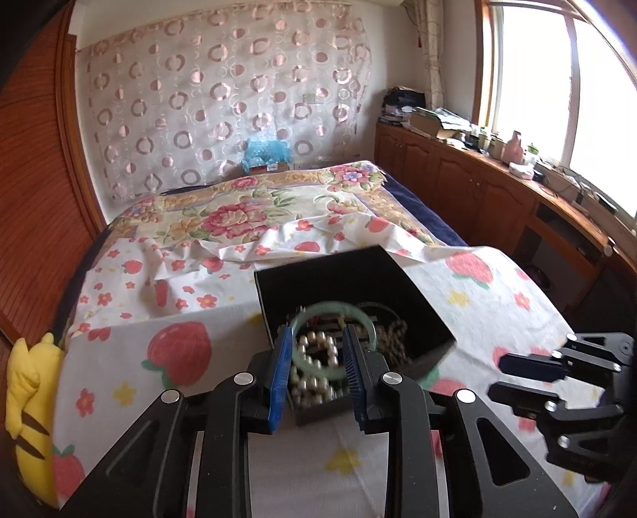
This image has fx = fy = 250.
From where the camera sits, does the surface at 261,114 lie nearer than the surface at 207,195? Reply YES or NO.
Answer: NO
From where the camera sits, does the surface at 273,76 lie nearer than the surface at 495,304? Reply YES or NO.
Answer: NO
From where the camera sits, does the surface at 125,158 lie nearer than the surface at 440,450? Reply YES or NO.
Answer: NO
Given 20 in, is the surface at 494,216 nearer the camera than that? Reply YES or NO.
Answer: NO
